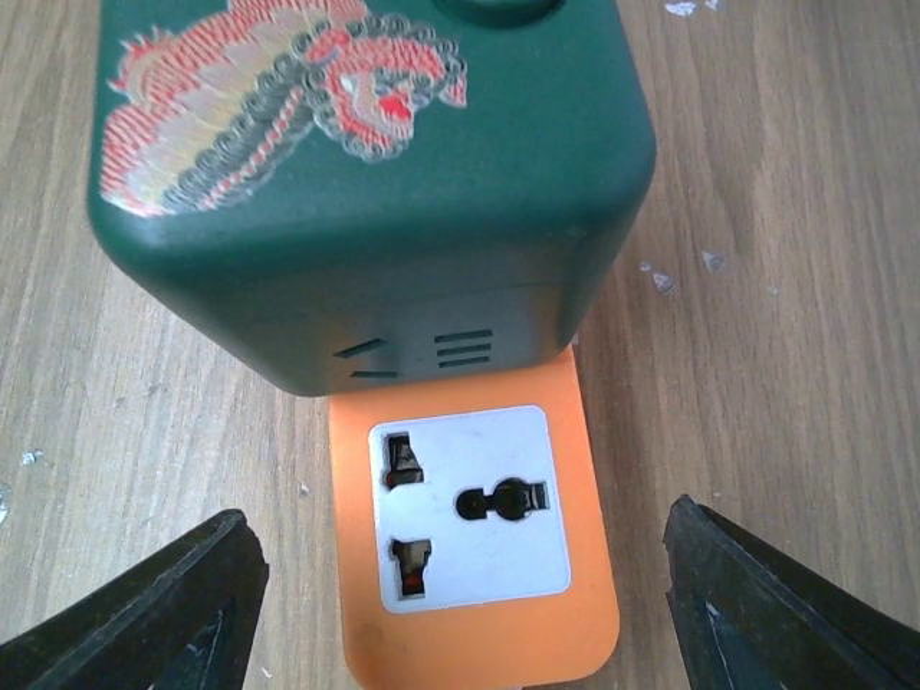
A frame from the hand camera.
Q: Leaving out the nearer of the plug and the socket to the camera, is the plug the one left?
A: no
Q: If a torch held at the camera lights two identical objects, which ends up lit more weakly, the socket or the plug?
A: the socket
